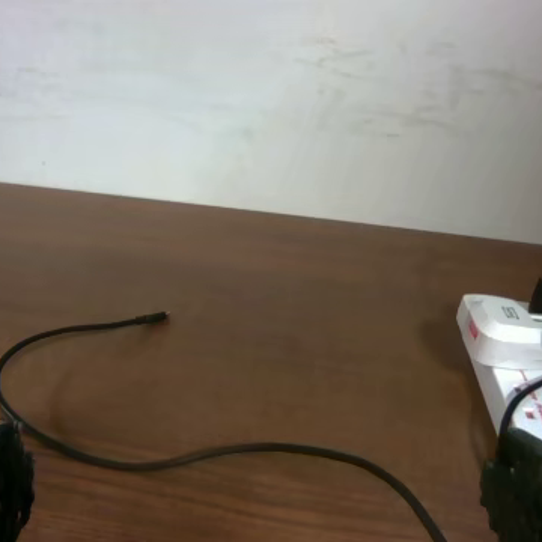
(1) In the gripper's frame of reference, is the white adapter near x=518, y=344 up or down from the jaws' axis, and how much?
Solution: The gripper should go 11.5 cm down.
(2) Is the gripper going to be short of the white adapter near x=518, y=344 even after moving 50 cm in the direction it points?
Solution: no
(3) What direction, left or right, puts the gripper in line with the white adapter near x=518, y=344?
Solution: Right, I think.
